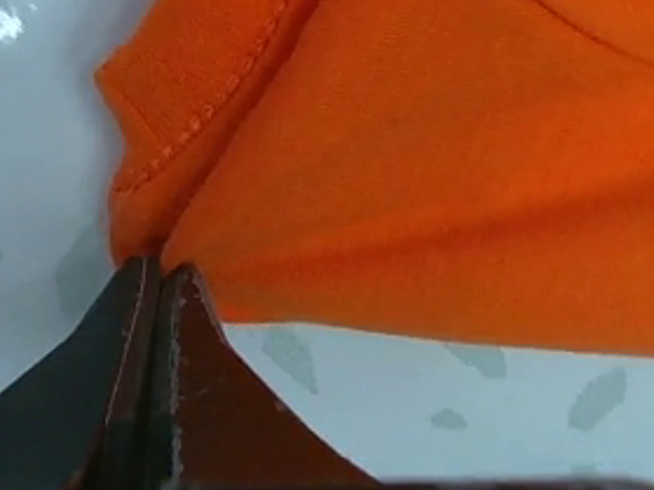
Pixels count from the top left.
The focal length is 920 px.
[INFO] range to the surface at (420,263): 16.0 centimeters
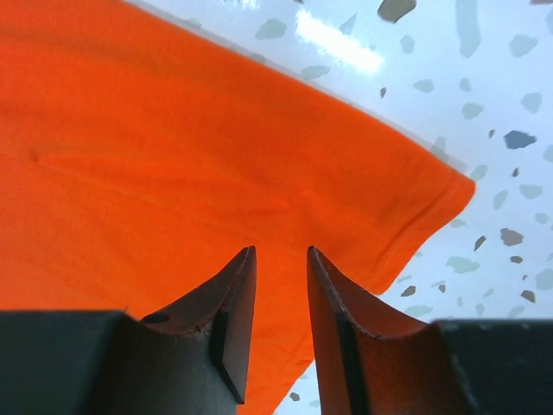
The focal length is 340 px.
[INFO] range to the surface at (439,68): 18.1 centimeters
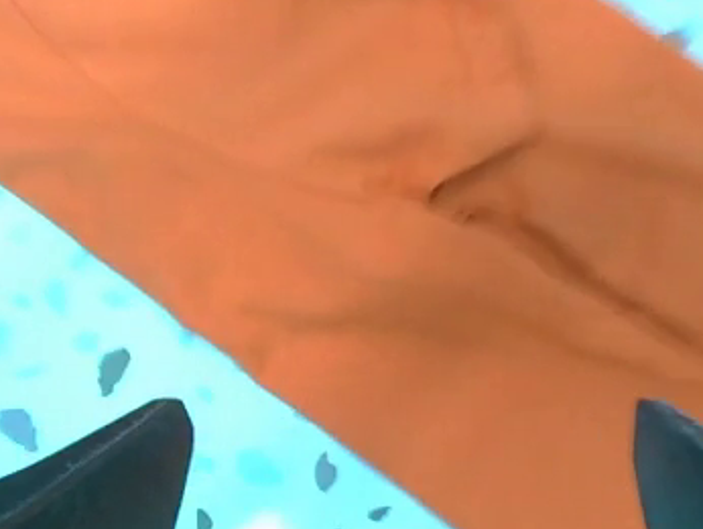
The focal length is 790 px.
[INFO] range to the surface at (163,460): 14.0 centimeters
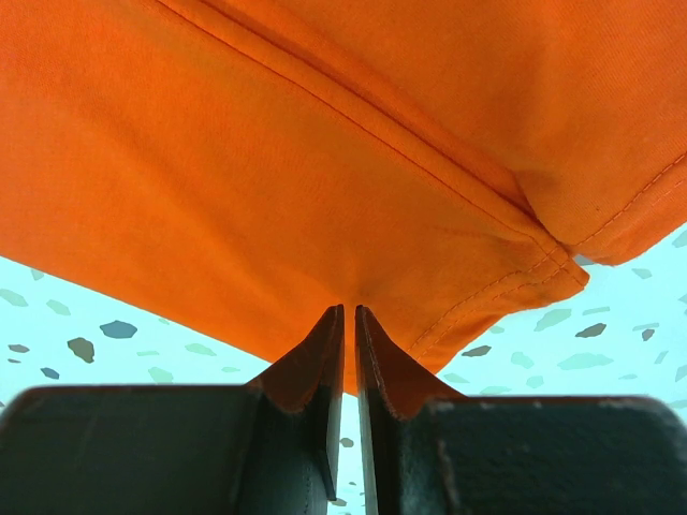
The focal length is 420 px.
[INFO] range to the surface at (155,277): 15.5 centimeters
